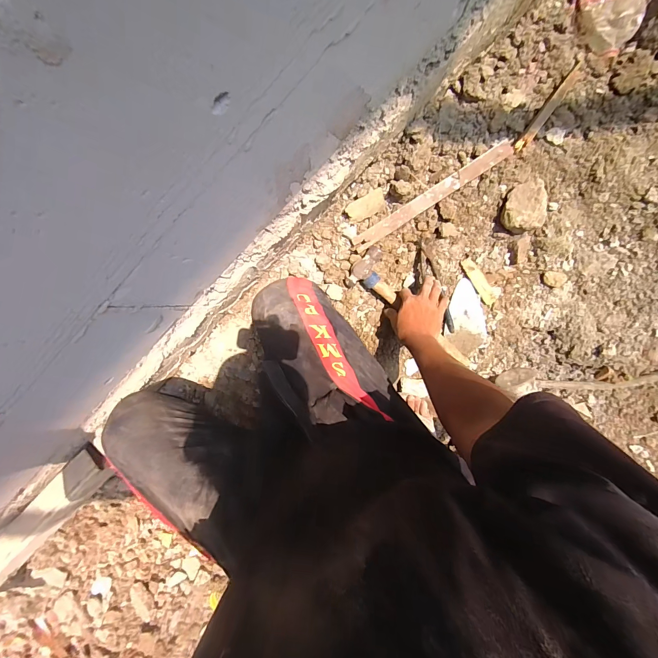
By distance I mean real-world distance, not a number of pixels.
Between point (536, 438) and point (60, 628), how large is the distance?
4.025 feet

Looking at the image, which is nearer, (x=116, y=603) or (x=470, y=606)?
(x=470, y=606)

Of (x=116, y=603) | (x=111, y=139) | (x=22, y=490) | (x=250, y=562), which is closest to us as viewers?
(x=111, y=139)

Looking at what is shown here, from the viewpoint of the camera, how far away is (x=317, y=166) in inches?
19.65

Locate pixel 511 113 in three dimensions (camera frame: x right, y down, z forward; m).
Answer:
(0.376, -0.444, 0.678)

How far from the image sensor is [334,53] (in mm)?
325

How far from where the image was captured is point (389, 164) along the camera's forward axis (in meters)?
0.669

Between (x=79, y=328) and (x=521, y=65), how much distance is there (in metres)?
0.906

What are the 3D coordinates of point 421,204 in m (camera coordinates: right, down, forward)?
(0.191, -0.256, 0.676)

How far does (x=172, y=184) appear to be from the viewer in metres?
0.303

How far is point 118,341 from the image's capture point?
17.64 inches

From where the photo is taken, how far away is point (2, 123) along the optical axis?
0.555 ft

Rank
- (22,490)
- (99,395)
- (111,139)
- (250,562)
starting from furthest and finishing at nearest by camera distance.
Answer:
(22,490), (99,395), (250,562), (111,139)

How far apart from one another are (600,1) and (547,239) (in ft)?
1.494

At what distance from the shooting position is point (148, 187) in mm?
288

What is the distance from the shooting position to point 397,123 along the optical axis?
558 millimetres

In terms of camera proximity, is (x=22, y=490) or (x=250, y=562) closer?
(x=250, y=562)

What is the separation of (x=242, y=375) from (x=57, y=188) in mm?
569

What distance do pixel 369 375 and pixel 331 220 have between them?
1.120 ft

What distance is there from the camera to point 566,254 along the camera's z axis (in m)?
0.744

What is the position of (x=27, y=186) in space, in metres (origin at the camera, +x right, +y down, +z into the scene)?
(-0.190, -0.090, 0.207)

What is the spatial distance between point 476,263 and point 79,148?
2.367ft
